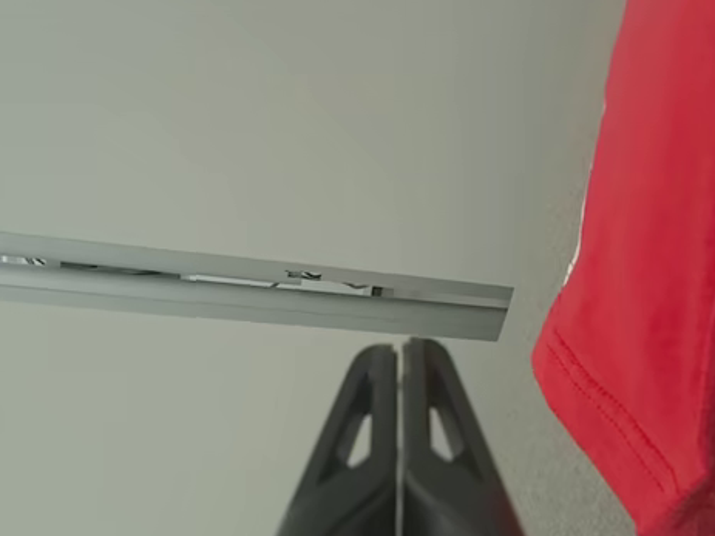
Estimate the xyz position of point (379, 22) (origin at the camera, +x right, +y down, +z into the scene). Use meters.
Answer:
(0.018, -0.205, 0.629)

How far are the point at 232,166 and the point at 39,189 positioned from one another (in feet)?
0.567

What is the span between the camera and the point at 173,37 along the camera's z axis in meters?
0.637

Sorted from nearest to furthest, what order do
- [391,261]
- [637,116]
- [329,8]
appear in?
[637,116] → [329,8] → [391,261]

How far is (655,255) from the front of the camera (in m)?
0.180

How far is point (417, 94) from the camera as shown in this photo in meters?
0.656

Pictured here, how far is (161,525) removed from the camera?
87.5cm

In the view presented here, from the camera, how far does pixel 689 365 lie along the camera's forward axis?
0.170m

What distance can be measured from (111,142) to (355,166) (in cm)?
21.4

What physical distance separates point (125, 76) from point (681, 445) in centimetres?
58.4

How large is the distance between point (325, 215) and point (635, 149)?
52.8cm

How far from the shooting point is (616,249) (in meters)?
0.203

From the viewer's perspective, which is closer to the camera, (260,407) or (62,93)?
(62,93)

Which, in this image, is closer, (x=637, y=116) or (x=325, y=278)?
(x=637, y=116)

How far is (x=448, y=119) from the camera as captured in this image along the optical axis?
66.5cm

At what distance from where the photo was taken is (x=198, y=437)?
813 millimetres

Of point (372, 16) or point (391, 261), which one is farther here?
point (391, 261)

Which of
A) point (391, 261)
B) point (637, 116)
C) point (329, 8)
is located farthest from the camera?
point (391, 261)

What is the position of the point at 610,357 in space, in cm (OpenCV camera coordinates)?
(6.7, 2.4, 20.1)

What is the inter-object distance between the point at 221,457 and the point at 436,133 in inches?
16.43

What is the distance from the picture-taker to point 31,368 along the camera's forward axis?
0.759 metres

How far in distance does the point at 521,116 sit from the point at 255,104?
232 millimetres

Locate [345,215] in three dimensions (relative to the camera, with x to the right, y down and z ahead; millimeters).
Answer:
(-11, -49, 711)
